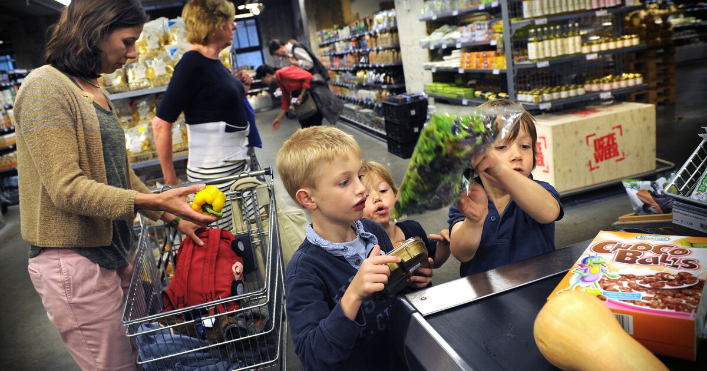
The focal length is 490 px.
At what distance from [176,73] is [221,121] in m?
0.34

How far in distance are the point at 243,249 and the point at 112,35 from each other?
1.00 meters

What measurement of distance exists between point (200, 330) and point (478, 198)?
1010 millimetres

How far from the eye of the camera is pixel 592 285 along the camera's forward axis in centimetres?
81

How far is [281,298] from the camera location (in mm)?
2066

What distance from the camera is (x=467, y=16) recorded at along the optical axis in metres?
6.78

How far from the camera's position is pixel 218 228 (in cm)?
226

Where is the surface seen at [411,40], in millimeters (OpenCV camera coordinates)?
(930, -2317, 7930)

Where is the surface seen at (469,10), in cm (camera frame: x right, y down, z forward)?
(132, -199, 563)

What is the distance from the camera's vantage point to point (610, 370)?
0.64 m

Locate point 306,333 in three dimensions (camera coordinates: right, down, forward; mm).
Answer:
(-110, 341, 1144)

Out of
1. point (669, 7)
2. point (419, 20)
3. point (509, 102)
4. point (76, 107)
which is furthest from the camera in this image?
point (669, 7)

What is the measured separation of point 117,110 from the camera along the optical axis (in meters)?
4.06

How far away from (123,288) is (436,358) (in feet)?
4.90

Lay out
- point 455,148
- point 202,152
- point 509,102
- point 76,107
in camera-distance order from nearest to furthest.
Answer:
point 455,148 → point 509,102 → point 76,107 → point 202,152

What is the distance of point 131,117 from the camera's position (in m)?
4.11

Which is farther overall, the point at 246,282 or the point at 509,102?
the point at 246,282

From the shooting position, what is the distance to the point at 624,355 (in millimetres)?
644

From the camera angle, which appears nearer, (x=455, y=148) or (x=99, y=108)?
(x=455, y=148)

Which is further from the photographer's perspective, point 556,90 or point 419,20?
point 419,20

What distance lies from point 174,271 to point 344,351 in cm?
134

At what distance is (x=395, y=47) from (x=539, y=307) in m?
8.36

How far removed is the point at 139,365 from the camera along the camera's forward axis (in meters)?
1.86
